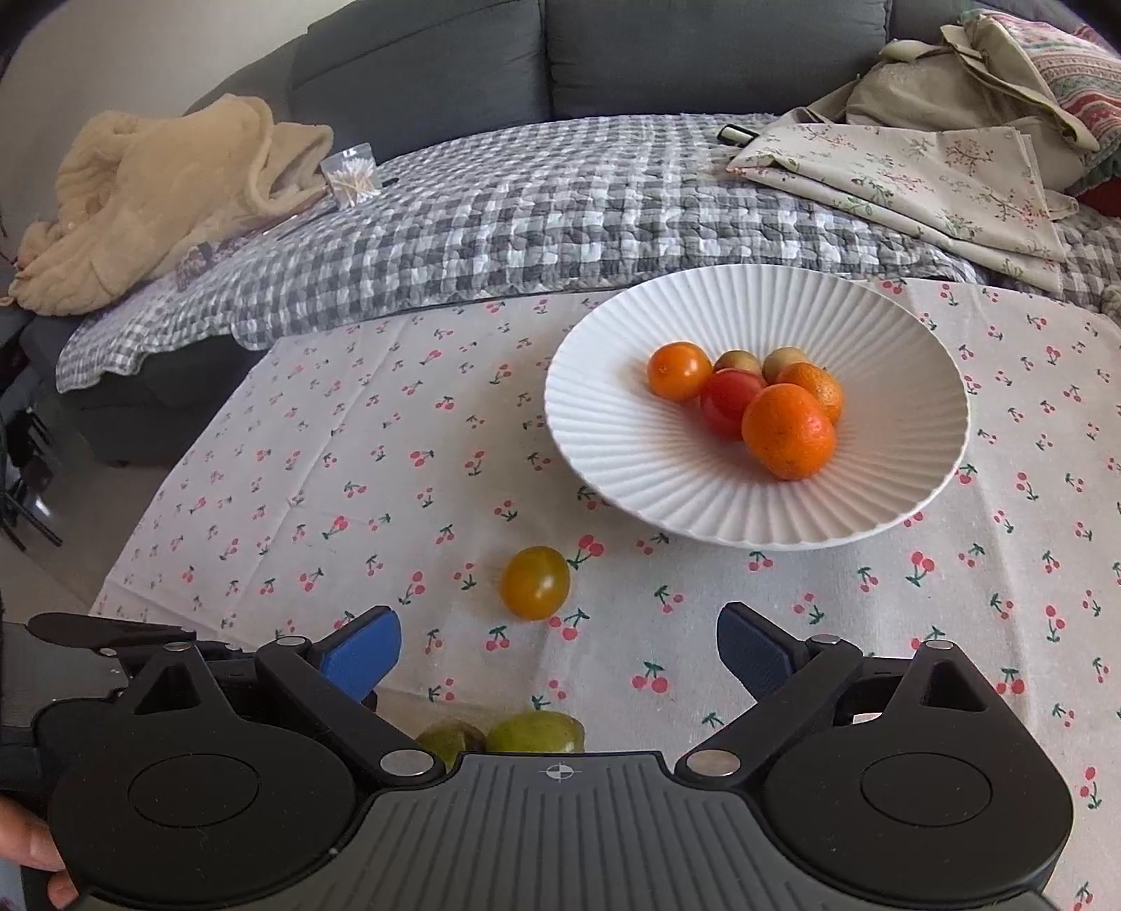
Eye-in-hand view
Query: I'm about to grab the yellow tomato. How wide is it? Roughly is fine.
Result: 3 centimetres.
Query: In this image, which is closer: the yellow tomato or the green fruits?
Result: The green fruits.
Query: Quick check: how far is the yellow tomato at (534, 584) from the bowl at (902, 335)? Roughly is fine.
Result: 24 centimetres.
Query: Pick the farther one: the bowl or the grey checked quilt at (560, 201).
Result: The grey checked quilt.
